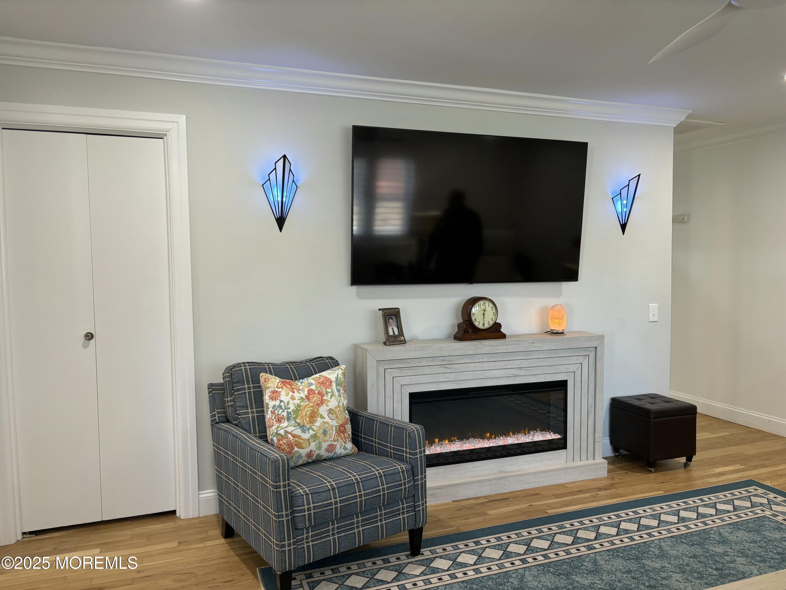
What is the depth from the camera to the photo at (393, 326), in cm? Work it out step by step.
Edge pixels: (389, 308), (395, 344)
Actual size parallel to the image plane ≈ 22.0 cm
Size in the image = √((395 - 389)² + (344 - 308)²) = 36 px
Focal length ≈ 590 px
Depth = focal length × actual size / size in the image = 590 × 22.0 / 36 = 360.6 cm
